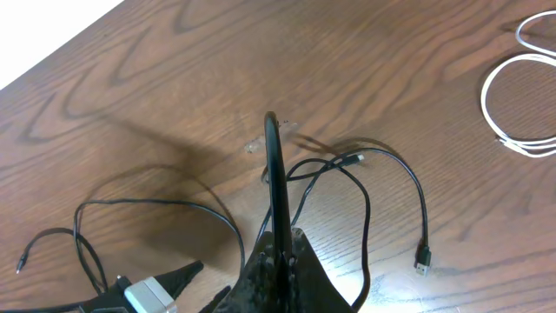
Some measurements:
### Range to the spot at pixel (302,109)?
38.1 cm.

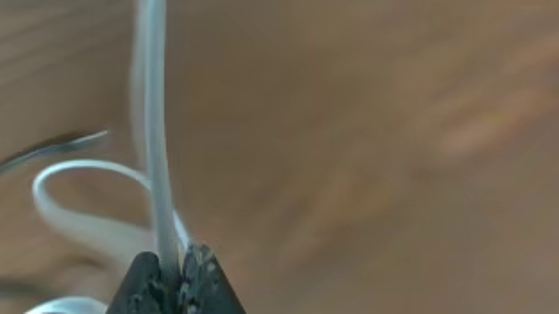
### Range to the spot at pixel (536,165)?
41.0 cm.

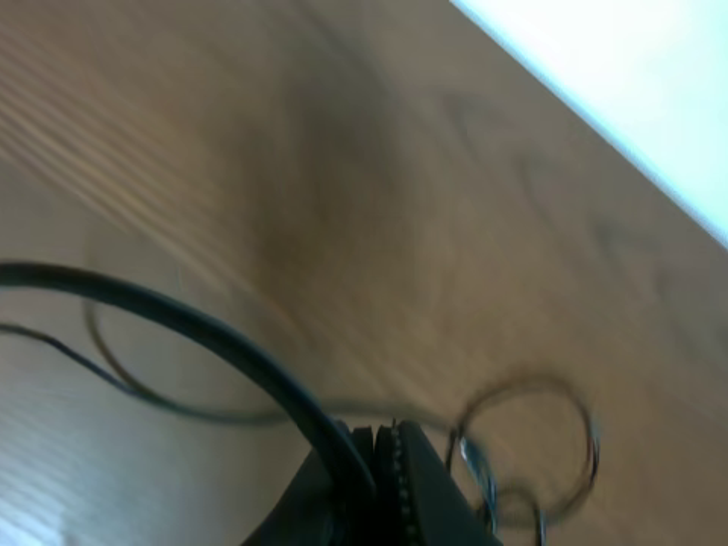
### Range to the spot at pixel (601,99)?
48.1 cm.

